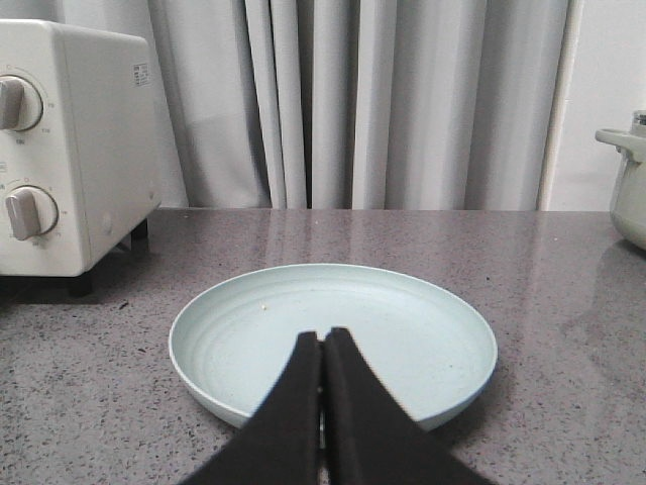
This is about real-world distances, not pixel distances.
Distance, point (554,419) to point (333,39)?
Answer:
52.0 cm
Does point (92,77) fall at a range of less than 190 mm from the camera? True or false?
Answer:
False
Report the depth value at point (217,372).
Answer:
30.0 cm
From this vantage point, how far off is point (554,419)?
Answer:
27.6 cm
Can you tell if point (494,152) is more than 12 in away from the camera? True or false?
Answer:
True
